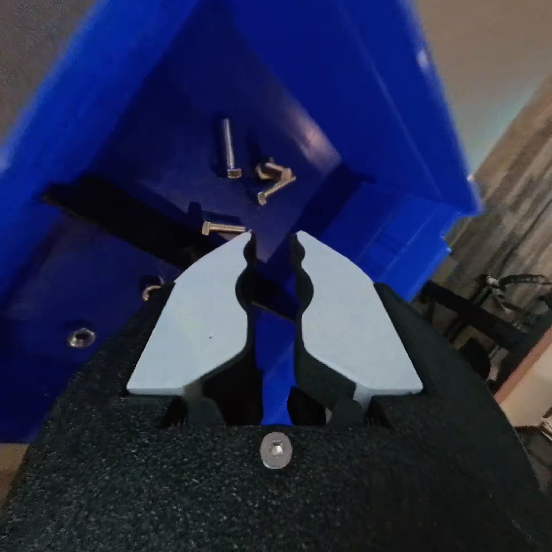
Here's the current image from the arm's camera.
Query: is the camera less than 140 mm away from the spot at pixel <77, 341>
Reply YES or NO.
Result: NO
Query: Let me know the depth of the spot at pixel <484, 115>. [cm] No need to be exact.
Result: 30 cm
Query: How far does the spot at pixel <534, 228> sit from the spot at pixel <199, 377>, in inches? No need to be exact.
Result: 116 in
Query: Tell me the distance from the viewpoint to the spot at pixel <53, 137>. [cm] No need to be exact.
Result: 9 cm
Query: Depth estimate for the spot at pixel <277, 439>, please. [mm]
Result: 52 mm
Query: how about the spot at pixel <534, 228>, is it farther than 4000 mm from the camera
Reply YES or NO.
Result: NO
